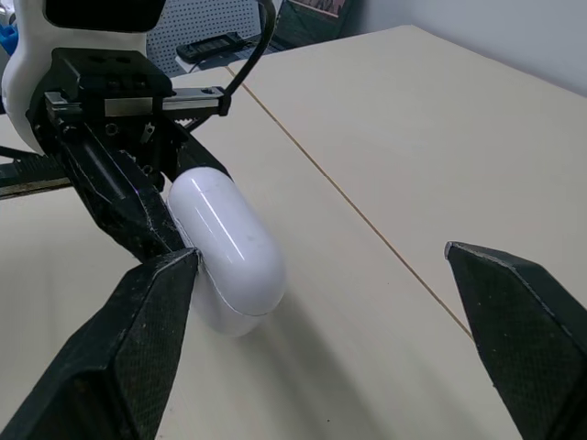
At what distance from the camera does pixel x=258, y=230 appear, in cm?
About 10 cm.
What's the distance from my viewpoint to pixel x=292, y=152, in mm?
About 416 mm.
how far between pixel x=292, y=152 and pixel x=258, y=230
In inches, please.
About 13 in.
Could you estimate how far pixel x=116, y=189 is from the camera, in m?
About 0.11 m.
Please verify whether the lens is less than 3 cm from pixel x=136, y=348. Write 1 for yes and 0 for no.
0
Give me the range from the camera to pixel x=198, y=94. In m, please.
About 0.16 m.
